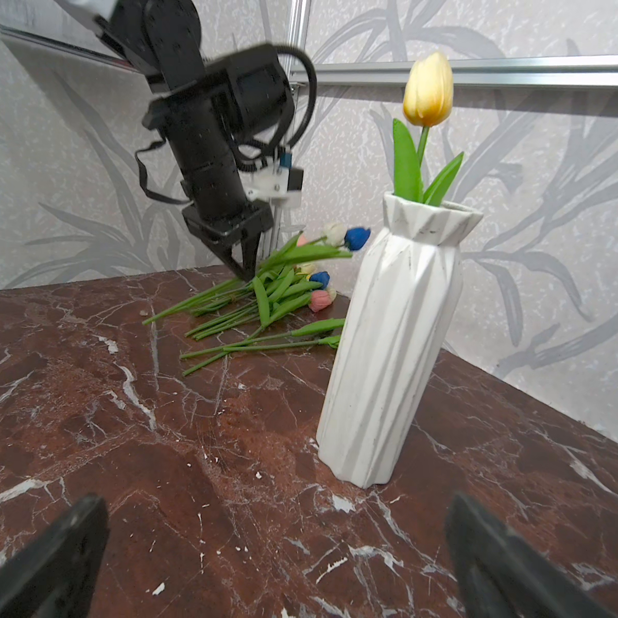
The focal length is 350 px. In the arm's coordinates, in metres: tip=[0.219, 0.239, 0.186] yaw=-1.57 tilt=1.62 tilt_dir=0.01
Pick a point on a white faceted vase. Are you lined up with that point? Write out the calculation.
White faceted vase: pixel (407, 290)
Going straight down, the gripper lands: below the picture
Offset right in the picture ~ 0.103 m
Offset up in the picture ~ 0.174 m
Picture right, in the arm's axes = (cos(yaw), sin(yaw)) = (cos(-1.57), sin(-1.57)) = (0.001, -1.000)
Picture up, in the arm's axes = (-sin(yaw), cos(yaw)) = (1.000, 0.001)
Move = offset right * picture right + offset up * picture up = 0.103 * (0.001, -1.000) + 0.174 * (1.000, 0.001) = (0.174, -0.103) m
Goal = tip + move = (0.219, 0.239) + (0.174, -0.103) = (0.393, 0.136) m
Length of the move = sqrt(0.174**2 + (-0.103)**2) = 0.202 m
Lined up (within 0.02 m)? 0.202 >= 0.02, so no
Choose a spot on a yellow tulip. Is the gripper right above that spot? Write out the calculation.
Yellow tulip: pixel (427, 104)
Going straight down, the gripper lands: below the picture
Offset right in the picture ~ 0.101 m
Offset up in the picture ~ 0.220 m
Picture right, in the arm's axes = (cos(yaw), sin(yaw)) = (cos(-1.57), sin(-1.57)) = (0.001, -1.000)
Picture up, in the arm's axes = (-sin(yaw), cos(yaw)) = (1.000, 0.001)
Move = offset right * picture right + offset up * picture up = 0.101 * (0.001, -1.000) + 0.220 * (1.000, 0.001) = (0.220, -0.101) m
Goal = tip + move = (0.219, 0.239) + (0.220, -0.101) = (0.439, 0.138) m
Length of the move = sqrt(0.220**2 + (-0.101)**2) = 0.242 m
Lined up (within 0.02 m)? 0.242 >= 0.02, so no
